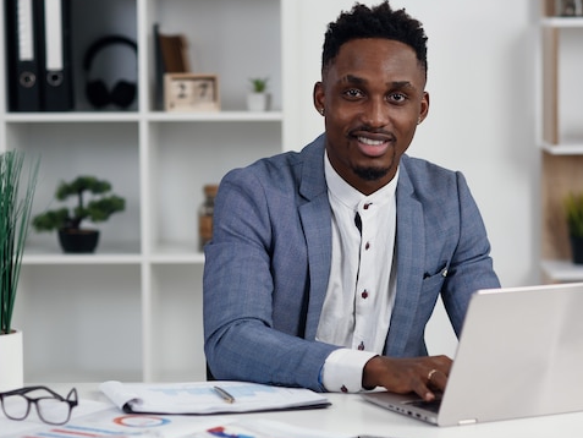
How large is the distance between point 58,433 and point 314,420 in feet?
1.13

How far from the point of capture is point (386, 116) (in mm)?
2109

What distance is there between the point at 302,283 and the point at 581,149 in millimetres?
1594

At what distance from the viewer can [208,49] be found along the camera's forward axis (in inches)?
145

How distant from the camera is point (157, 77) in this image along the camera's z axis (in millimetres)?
3581

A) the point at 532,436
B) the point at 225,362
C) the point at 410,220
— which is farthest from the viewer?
the point at 410,220

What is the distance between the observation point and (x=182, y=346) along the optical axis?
3767mm

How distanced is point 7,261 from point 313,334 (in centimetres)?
67

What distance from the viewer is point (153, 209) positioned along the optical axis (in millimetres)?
3574

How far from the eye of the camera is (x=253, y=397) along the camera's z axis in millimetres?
1658

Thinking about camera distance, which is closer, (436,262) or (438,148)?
(436,262)

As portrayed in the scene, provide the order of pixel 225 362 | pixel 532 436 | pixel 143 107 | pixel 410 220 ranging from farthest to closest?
pixel 143 107 > pixel 410 220 > pixel 225 362 > pixel 532 436

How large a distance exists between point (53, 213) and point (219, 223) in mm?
1538

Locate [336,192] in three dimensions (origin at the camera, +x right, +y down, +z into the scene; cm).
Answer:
(9, -5, 222)

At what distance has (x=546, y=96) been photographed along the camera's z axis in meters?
3.63

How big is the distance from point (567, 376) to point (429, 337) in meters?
2.10

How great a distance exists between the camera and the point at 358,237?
220cm

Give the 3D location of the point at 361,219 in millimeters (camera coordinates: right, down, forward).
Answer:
(134, 1, 2209)

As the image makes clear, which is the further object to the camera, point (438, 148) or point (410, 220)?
point (438, 148)

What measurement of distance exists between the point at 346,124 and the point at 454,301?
0.41 metres

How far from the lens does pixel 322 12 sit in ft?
12.0

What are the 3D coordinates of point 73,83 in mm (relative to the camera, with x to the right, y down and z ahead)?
(-680, -422, 3613)
